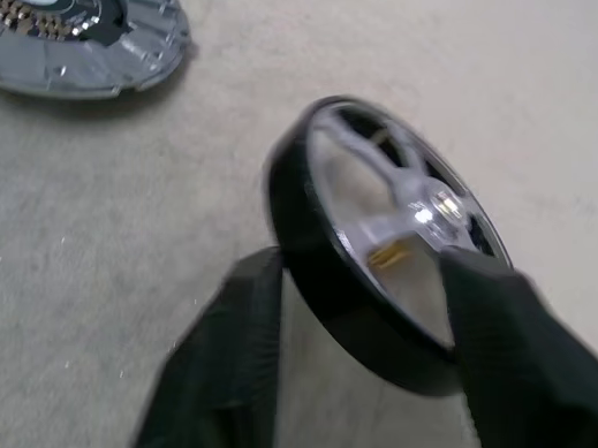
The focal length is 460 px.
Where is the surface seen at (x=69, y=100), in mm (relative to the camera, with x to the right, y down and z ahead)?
(-60, -32, 120)

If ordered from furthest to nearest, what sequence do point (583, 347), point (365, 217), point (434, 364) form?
point (365, 217), point (434, 364), point (583, 347)

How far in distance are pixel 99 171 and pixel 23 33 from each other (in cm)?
3.7

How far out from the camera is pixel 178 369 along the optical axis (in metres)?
0.065

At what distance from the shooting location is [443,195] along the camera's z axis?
119 mm

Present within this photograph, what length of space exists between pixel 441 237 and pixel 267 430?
0.207 feet

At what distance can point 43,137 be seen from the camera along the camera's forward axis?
0.112 metres

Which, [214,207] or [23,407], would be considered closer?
[23,407]

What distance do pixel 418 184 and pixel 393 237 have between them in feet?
0.072

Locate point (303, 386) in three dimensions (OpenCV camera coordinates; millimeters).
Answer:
(1, 36, 103)

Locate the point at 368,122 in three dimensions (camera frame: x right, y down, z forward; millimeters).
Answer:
(19, -27, 120)

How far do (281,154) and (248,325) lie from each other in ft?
0.136

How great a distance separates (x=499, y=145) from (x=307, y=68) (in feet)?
0.278

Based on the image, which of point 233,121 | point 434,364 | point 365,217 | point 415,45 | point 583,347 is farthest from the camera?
point 415,45

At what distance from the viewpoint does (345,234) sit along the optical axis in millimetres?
89

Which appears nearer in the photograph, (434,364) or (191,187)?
(434,364)

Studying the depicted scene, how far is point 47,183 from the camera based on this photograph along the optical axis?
0.107 metres

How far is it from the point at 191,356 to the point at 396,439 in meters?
0.058

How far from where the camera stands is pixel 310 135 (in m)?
0.099

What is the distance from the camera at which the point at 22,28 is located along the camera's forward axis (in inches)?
4.36

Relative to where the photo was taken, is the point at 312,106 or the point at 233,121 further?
the point at 233,121

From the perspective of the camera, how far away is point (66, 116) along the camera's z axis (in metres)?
0.117

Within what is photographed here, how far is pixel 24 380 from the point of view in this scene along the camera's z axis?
8.8 centimetres
